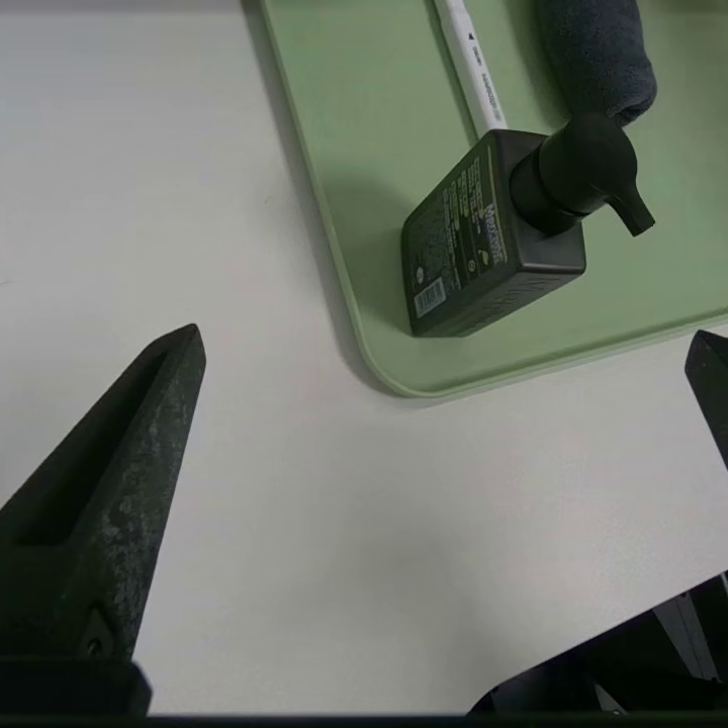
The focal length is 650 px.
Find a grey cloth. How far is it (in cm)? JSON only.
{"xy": [589, 28], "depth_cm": 37.8}
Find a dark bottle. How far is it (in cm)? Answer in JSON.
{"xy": [490, 229], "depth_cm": 25.7}
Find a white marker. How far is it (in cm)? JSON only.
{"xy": [468, 84], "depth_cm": 37.2}
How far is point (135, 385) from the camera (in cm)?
10.2
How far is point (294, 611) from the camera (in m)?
0.287
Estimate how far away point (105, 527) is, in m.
0.079
